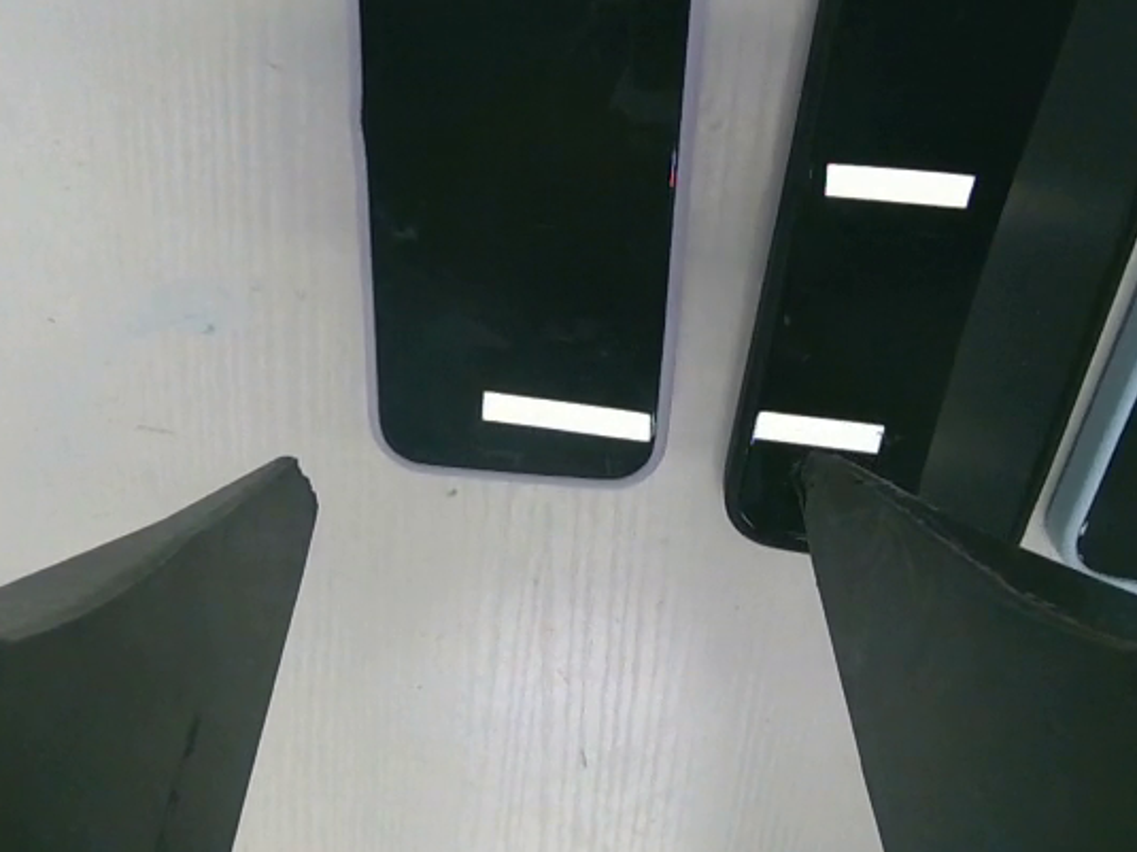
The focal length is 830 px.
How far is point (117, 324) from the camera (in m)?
0.221
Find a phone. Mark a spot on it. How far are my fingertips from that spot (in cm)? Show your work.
Where the fingertips would meet: at (557, 474), depth ≈ 14.9 cm
Phone: at (1004, 56), depth ≈ 17.0 cm
Ahead = object depth − fingertip depth = 17.0 − 14.9 = 2.1 cm
Right of the fingertips ≈ 9.2 cm
Down from the fingertips ≈ -8.4 cm
Total distance = √(ahead² + right² + down²) = √(2.1² + 9.2² + (-8.4)²) = 12.6 cm
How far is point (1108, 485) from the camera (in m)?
0.201
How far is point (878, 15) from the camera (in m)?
0.170
